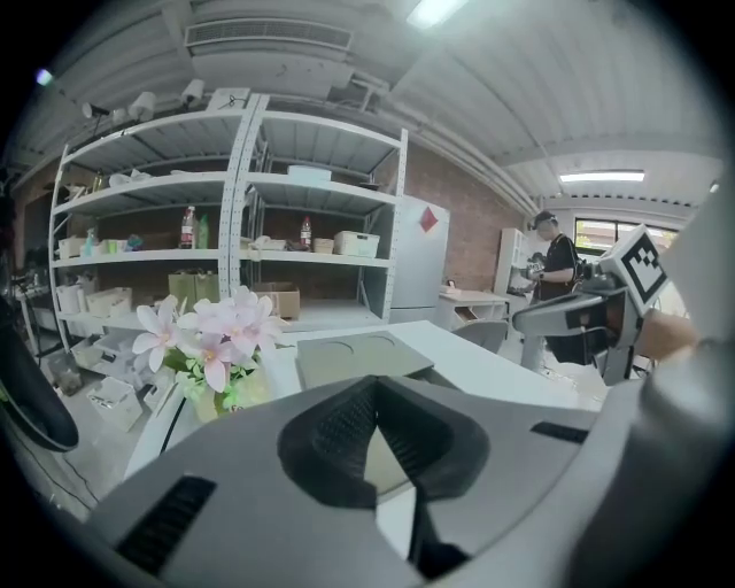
lid position in the image: [350, 356]
